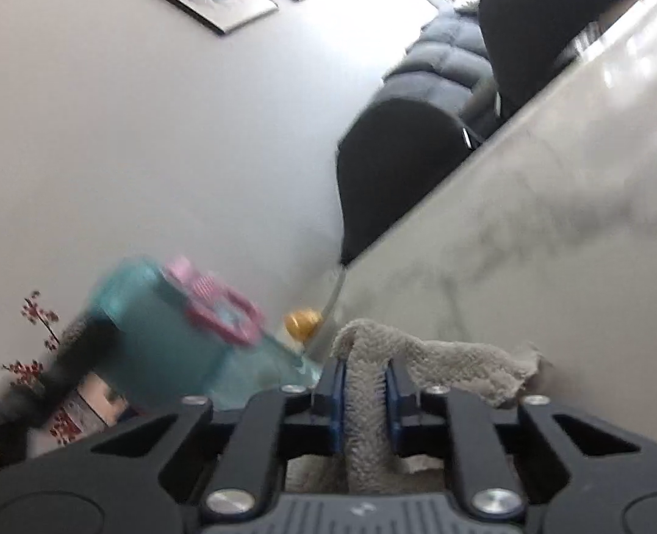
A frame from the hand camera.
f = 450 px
1. checking depth order, the surface at (592,59) or the surface at (459,176) nearer the camera?
the surface at (592,59)
2. depth from camera for the surface at (76,47)
1093 mm
3. Estimate, in the real 3D scene, the distance from the surface at (630,68) to the surface at (592,59).
76 mm
4. What's the z-distance of the surface at (630,68) from the camera?
257 mm
5. Next, the distance between the surface at (459,176) and the surface at (76,47).
1237 mm
6. Is the gap between the camera and the surface at (466,176) smaller than 700 mm? (yes/no)
yes
7. Depth estimate for the surface at (604,74), please.
288 mm
8. How far is the surface at (466,176) located from the surface at (556,171)?
162 mm
